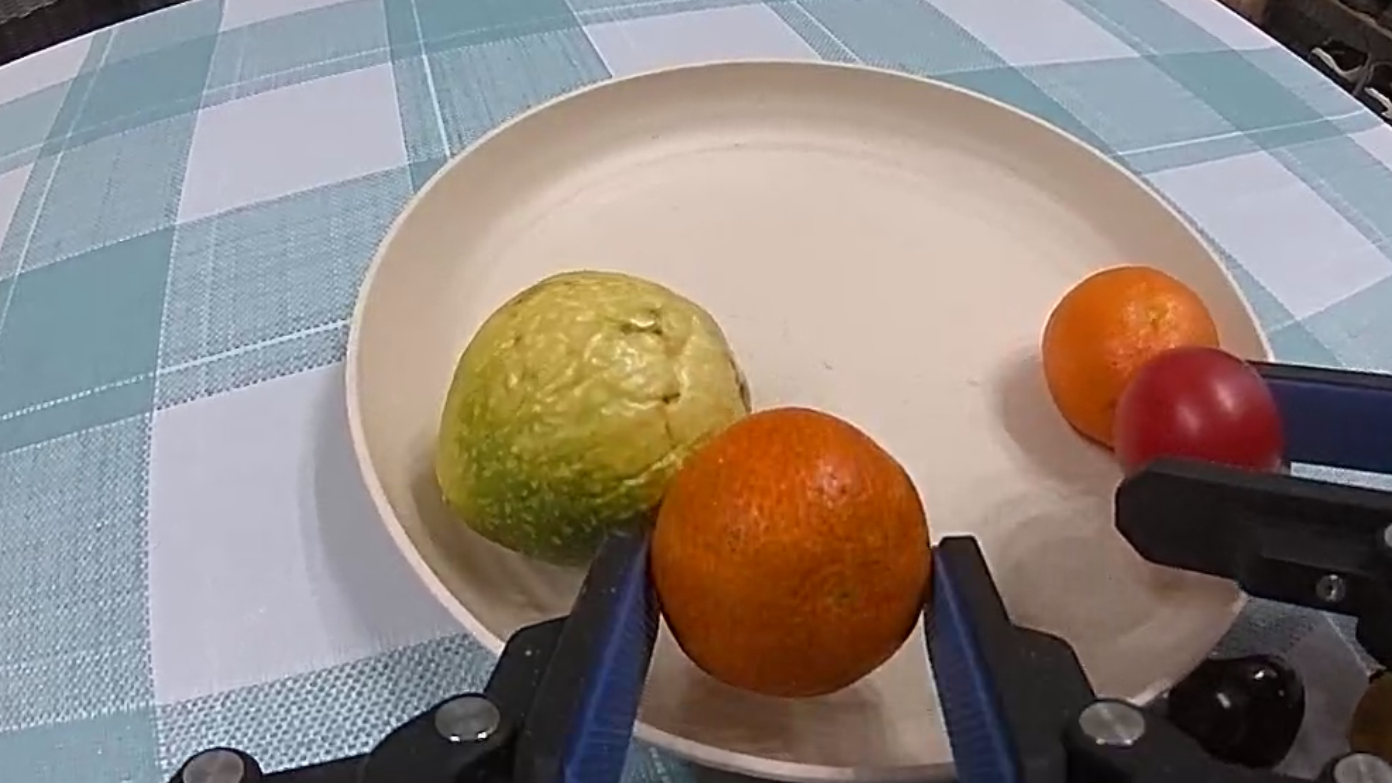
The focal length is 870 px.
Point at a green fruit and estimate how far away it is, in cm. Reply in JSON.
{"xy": [590, 385], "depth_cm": 12.4}
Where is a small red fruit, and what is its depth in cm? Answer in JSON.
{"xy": [1193, 405], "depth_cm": 13.2}
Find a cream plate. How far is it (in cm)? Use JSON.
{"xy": [880, 239], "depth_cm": 22.2}
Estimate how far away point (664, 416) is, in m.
0.13
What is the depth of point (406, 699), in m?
0.13
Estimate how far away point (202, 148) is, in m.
0.24
